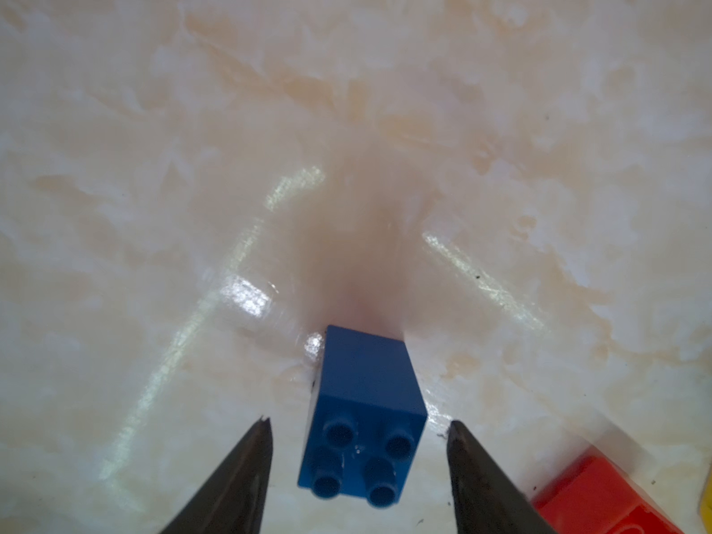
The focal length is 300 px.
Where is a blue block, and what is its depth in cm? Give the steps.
Position in the image: (370, 415)
Edge pixels: (311, 408), (421, 433)
Size in the image = sqrt((421 - 311)^2 + (433 - 408)^2) = 113 px
Physical size: about 3.0 cm
Depth = focal length * physical size / size in the image = 300 * 3.0 / 113 = 8.0 cm
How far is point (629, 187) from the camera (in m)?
0.107
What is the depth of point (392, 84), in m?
0.096
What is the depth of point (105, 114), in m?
0.095
